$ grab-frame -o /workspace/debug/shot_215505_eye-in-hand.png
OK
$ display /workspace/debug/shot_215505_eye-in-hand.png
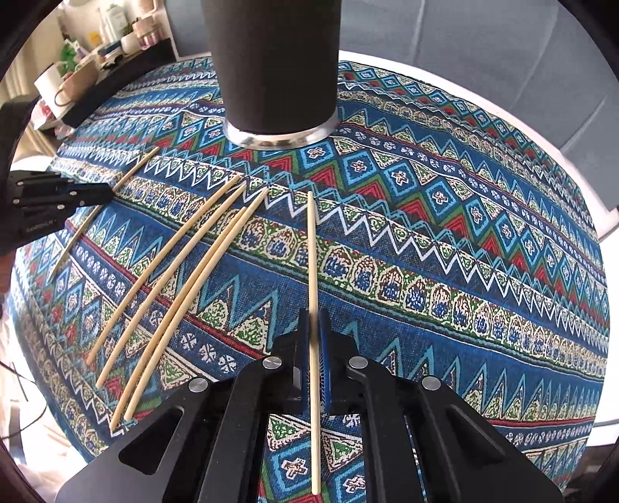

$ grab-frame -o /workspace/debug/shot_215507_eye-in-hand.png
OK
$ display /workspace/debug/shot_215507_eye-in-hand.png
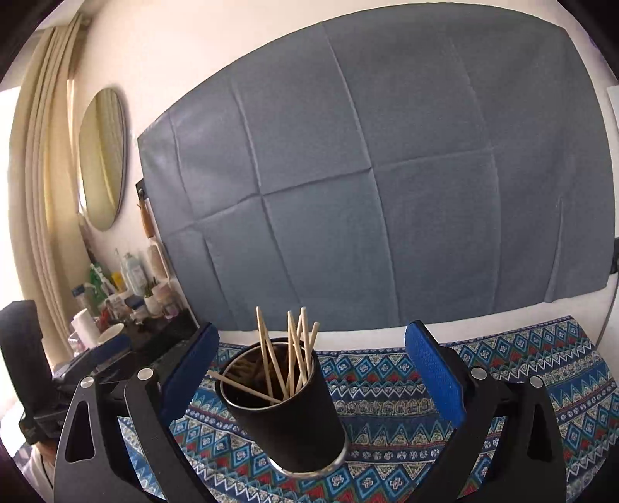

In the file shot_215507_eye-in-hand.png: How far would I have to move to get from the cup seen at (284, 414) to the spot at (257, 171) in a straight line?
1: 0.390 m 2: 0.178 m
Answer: 1
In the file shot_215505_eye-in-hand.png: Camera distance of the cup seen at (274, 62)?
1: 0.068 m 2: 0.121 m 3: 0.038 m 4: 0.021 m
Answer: 2
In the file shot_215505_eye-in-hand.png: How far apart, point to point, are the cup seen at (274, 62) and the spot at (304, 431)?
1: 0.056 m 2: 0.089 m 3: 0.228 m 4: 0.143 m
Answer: 3
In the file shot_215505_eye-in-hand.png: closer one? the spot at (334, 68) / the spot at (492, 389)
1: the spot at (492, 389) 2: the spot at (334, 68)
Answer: 1
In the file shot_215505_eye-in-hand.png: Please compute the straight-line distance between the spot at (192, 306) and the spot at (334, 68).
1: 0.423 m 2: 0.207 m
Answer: 2
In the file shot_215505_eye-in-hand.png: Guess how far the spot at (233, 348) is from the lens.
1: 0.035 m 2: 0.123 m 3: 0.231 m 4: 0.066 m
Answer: 2
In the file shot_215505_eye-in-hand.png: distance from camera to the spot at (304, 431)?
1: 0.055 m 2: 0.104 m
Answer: 2
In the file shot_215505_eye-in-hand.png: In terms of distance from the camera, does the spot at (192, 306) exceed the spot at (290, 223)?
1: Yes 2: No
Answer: 2
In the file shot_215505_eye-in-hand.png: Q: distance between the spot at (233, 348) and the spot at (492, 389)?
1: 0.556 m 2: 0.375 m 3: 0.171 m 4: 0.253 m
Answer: 3
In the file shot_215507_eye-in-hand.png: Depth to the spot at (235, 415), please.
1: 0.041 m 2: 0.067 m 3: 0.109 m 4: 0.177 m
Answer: 4
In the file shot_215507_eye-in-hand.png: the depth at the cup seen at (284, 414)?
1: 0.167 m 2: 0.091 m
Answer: 1
